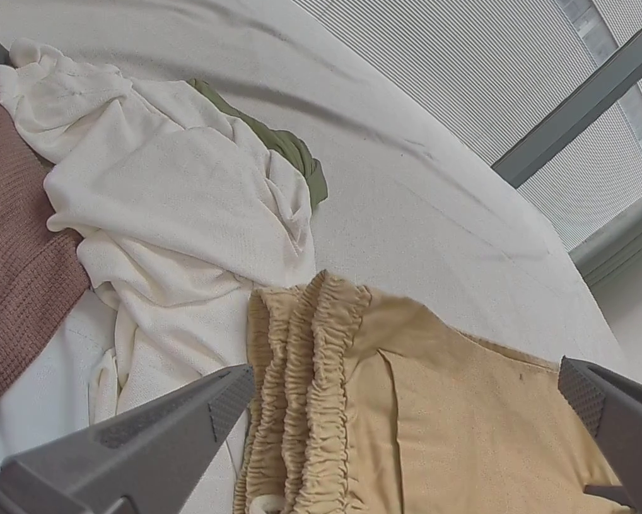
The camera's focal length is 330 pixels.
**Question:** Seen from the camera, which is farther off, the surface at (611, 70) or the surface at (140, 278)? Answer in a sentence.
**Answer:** The surface at (611, 70) lies farther out.

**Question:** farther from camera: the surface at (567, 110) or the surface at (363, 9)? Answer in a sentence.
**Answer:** The surface at (567, 110) is farther.

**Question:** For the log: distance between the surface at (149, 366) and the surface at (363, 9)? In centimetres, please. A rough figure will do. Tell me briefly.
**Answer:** roughly 116 centimeters

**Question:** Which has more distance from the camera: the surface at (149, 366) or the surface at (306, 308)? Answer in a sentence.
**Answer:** The surface at (306, 308) lies farther out.

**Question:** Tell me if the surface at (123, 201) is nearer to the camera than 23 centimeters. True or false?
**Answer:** True.

